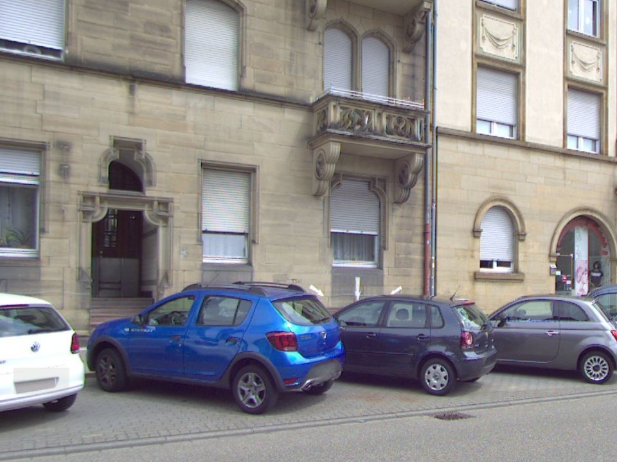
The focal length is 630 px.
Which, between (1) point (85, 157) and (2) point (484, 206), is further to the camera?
(2) point (484, 206)

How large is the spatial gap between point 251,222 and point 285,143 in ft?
6.54

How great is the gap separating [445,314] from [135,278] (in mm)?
9379

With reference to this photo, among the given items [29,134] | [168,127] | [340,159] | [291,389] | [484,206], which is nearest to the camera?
[291,389]

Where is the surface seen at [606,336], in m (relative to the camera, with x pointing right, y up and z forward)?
(5.28, -1.79, 10.57)

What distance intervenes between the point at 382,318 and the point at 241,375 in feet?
9.17

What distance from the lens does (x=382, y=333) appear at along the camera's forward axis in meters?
10.0

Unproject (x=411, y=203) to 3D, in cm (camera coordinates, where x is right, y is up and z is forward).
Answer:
(272, 70, 1644)

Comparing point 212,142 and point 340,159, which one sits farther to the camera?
point 340,159

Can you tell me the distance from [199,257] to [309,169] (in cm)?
327

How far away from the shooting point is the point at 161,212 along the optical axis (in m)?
14.1

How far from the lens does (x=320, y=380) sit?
30.8 ft

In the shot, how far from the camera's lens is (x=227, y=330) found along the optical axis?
8.46 meters

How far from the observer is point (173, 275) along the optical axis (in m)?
14.0

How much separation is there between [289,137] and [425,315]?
677cm

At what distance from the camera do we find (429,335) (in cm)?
964

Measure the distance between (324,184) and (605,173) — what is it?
32.8ft

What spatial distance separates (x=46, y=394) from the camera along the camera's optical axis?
7.65m

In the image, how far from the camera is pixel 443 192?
16.8 m

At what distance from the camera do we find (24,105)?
13241 mm

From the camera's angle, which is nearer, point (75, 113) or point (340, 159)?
point (75, 113)

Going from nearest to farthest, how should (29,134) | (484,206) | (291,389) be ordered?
(291,389), (29,134), (484,206)

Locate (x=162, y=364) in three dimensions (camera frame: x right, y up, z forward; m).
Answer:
(-2.00, -1.79, 9.06)
